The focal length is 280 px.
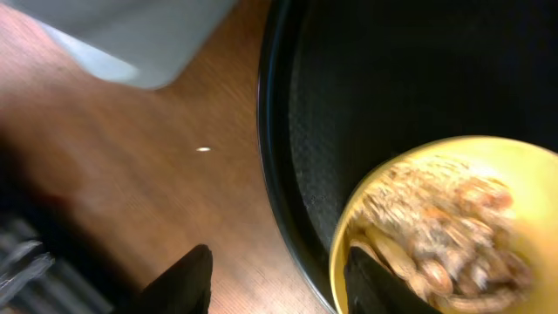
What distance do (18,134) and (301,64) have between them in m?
0.197

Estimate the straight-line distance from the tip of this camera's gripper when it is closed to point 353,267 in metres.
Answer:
0.026

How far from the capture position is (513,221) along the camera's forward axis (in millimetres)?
143

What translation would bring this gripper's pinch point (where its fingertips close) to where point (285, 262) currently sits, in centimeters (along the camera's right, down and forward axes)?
(0.6, 3.5, 9.2)

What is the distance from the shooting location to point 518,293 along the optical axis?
13.9 cm

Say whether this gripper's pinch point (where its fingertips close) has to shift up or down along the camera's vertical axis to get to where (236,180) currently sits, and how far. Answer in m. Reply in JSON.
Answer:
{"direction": "up", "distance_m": 0.019}

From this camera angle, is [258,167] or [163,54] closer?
[163,54]

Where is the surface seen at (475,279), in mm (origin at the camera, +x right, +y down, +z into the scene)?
(101, 63, 143)

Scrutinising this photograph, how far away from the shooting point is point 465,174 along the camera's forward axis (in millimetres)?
146

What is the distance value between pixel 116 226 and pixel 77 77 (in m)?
0.103

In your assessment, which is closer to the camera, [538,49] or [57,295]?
[538,49]

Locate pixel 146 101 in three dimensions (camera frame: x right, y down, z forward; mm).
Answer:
(-82, -35, 179)

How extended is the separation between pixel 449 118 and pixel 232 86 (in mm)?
127

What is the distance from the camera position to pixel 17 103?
0.189 meters

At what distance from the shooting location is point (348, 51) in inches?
6.26

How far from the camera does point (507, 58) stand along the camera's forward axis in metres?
0.151

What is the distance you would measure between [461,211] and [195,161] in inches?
6.13

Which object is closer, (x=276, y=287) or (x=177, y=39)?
(x=177, y=39)

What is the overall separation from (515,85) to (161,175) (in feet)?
0.707

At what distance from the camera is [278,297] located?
0.627 ft

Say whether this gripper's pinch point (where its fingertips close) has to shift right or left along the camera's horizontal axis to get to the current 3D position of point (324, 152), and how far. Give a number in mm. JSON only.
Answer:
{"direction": "right", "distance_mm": 29}

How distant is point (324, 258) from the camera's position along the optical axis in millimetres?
173

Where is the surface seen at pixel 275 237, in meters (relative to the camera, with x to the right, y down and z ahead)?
(0.000, 0.053, 0.184)

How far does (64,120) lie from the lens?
187 mm

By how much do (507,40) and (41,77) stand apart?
0.921 ft
